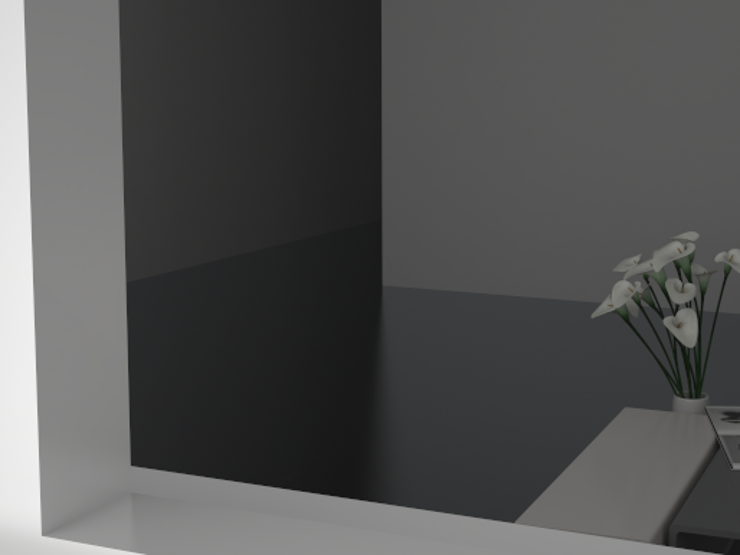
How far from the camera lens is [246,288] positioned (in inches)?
290

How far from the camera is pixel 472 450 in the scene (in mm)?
4287

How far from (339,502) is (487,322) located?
5.06m

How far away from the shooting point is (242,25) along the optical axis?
8404 millimetres

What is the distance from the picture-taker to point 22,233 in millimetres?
1020

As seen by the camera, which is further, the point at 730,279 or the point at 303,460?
the point at 730,279

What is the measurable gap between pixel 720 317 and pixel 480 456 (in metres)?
2.59

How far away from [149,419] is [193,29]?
380cm

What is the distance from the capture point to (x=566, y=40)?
6629 mm

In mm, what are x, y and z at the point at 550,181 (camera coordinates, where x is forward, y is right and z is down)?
(6798, 977, -518)

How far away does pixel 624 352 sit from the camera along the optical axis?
18.4ft

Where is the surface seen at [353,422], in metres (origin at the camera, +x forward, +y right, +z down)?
(4.66, -0.05, 0.52)

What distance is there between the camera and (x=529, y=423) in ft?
15.0

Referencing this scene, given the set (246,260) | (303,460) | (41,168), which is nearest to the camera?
(41,168)

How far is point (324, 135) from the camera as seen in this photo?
946cm

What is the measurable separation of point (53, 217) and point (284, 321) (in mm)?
5406

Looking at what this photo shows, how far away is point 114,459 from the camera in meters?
1.13

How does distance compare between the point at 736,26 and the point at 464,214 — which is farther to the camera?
the point at 464,214

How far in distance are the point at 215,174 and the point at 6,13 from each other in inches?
289

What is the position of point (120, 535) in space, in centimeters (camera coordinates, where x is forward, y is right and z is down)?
(105, -20, 20)

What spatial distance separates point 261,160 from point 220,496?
24.7ft

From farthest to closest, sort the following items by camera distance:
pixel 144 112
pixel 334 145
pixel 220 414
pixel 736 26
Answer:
pixel 334 145 > pixel 144 112 > pixel 736 26 > pixel 220 414

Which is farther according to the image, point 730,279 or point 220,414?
point 730,279
